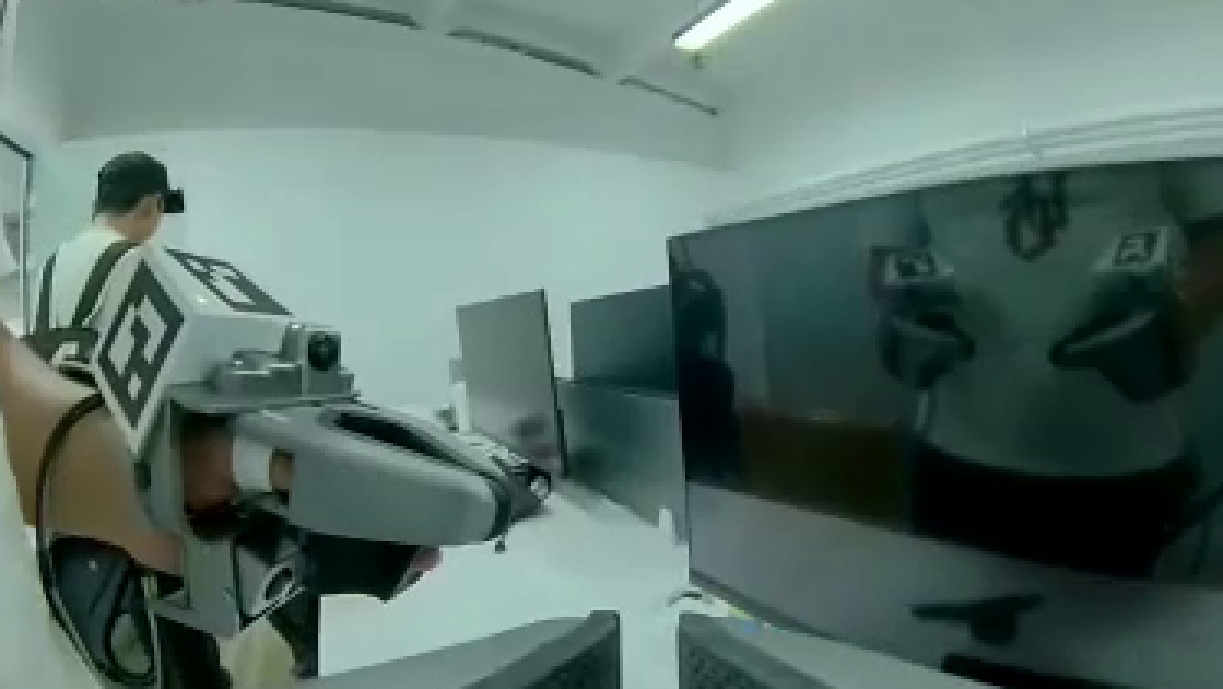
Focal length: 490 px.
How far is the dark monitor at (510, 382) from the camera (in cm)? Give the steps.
True span ~ 35.4 cm
Endpoints: (500, 299), (519, 452)
Span in pixels = sqrt((519 - 500)**2 + (452 - 299)**2) = 154 px
Distance = focal length * true span / span in pixels = 490 * 35.4 / 154 = 112.6 cm
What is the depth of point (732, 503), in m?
0.45
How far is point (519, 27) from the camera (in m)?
3.32
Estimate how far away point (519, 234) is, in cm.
343.4
